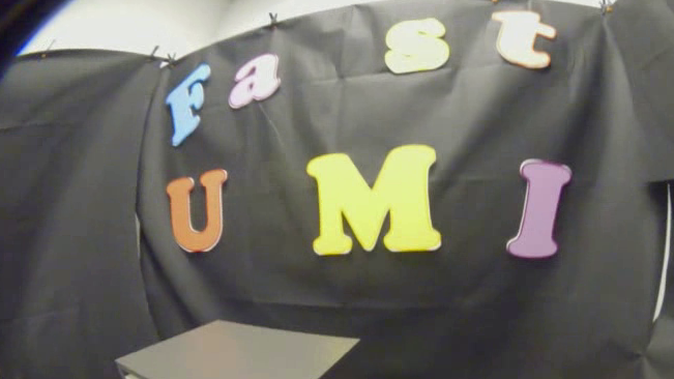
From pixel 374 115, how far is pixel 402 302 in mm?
590

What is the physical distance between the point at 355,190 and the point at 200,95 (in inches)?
30.66

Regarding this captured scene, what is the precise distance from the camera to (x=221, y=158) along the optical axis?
107.9cm

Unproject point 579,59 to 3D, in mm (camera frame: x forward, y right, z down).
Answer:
(694, 608, -480)

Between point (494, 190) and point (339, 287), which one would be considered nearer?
point (494, 190)

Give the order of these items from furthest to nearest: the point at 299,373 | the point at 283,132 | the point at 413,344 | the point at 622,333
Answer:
the point at 283,132 > the point at 413,344 > the point at 622,333 > the point at 299,373

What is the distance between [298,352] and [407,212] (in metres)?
0.49

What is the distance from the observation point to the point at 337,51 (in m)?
0.97

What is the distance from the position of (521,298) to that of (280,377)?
657mm

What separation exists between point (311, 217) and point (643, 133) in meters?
0.93

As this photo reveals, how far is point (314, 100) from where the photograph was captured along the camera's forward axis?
971 millimetres

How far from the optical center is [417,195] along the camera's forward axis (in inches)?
32.62

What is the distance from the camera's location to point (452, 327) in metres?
0.78

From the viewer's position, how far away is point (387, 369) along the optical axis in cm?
83.6

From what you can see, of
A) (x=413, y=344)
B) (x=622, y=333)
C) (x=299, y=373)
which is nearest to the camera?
(x=299, y=373)

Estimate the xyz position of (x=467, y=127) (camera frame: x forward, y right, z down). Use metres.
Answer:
(0.800, 0.317, -0.192)

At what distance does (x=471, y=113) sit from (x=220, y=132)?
0.80 metres

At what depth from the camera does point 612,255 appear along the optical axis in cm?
60.1

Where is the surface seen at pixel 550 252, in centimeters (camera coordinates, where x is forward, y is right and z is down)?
(70.0, 53.1, 16.5)

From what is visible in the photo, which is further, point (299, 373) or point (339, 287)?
point (339, 287)

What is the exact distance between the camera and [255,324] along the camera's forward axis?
100.0 centimetres

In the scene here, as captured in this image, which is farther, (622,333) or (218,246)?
(218,246)

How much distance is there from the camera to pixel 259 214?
3.303 ft
